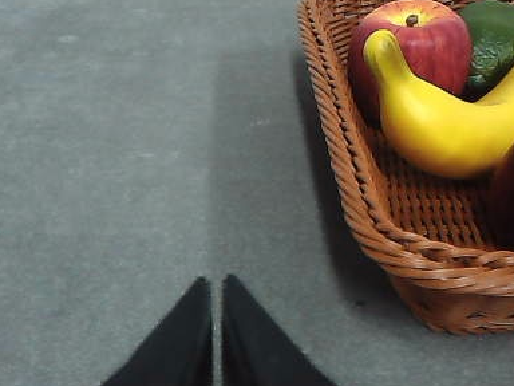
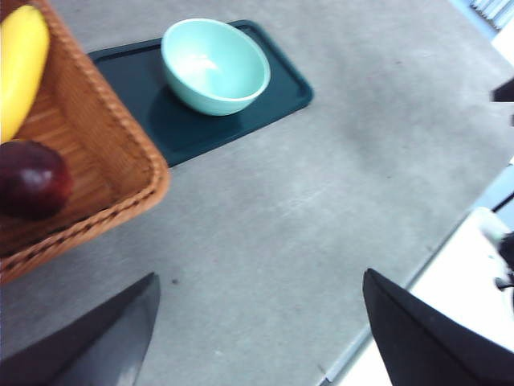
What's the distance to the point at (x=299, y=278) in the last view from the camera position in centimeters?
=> 38.0
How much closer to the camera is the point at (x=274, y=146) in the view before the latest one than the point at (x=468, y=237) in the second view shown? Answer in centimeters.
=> 12.7
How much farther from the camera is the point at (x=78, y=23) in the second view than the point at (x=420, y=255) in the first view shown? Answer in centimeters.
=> 21.4
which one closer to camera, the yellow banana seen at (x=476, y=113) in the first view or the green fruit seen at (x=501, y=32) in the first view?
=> yellow banana
